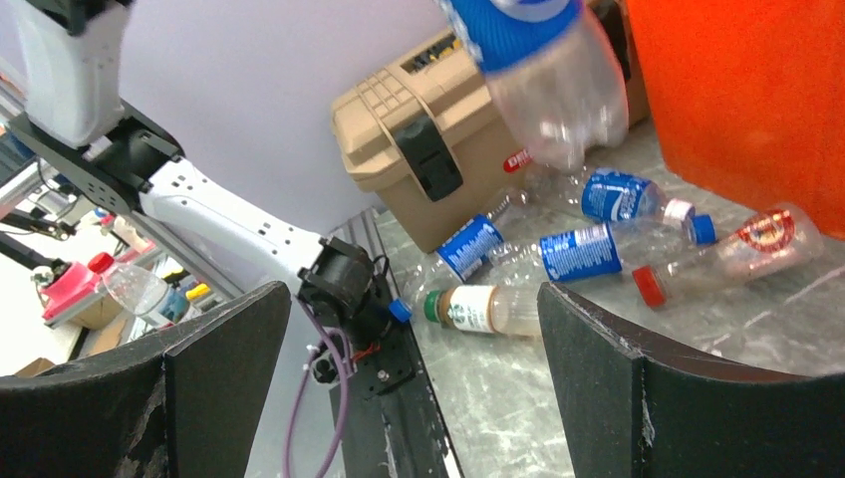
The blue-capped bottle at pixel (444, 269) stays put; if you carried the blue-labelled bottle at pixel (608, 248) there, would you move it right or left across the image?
left
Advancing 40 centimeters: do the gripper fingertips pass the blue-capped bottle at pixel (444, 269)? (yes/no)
Yes.
